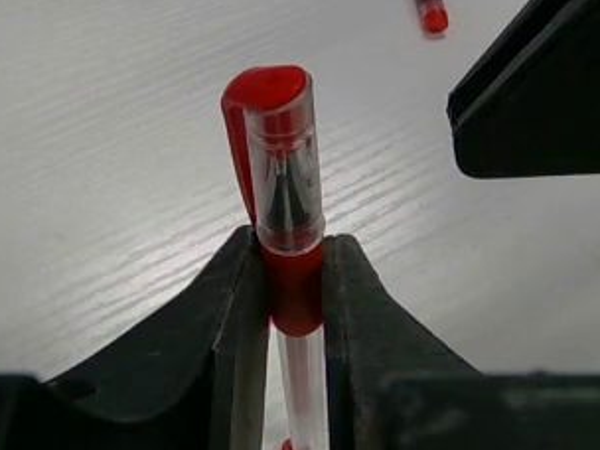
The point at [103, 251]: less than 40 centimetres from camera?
yes
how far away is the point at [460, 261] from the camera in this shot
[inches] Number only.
10.3
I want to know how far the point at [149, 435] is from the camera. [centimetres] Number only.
5.4
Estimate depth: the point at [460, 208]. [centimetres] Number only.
27.1
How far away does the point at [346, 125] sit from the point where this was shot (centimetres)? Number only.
27.9
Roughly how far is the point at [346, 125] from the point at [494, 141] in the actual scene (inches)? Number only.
4.8
